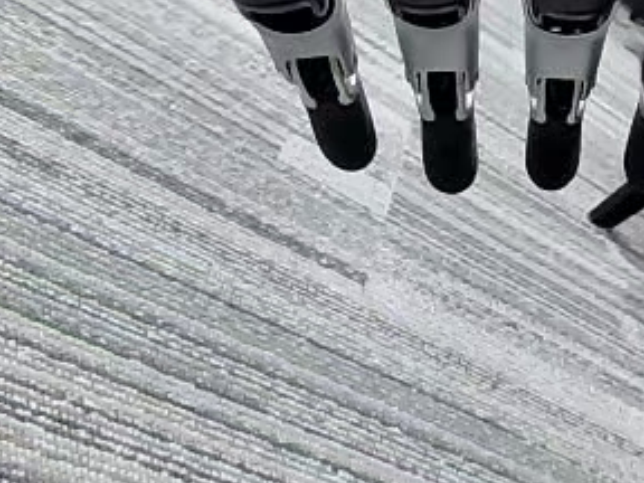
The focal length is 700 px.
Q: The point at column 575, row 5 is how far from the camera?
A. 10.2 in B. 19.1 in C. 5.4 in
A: C. 5.4 in
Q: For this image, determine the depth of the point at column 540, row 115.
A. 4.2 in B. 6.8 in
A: B. 6.8 in
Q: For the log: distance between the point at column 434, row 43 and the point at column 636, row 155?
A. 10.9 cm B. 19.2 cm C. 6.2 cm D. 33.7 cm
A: C. 6.2 cm
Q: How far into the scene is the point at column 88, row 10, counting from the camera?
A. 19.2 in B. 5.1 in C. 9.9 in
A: A. 19.2 in
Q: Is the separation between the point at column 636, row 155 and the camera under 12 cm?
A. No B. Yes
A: A. No
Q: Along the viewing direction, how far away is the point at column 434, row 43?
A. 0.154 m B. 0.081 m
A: A. 0.154 m
